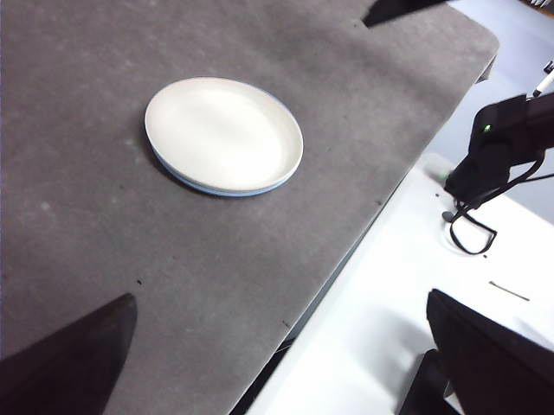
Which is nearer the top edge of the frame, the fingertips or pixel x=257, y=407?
the fingertips
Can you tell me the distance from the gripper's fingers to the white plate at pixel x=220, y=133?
436 millimeters
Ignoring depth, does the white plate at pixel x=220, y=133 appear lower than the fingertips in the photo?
no
